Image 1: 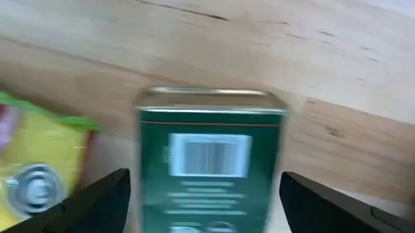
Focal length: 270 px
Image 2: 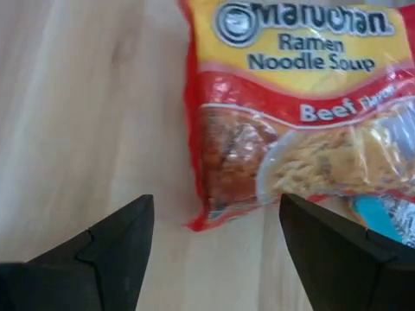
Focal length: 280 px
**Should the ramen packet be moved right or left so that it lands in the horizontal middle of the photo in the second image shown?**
left

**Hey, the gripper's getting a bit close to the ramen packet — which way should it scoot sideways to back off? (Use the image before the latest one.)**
right

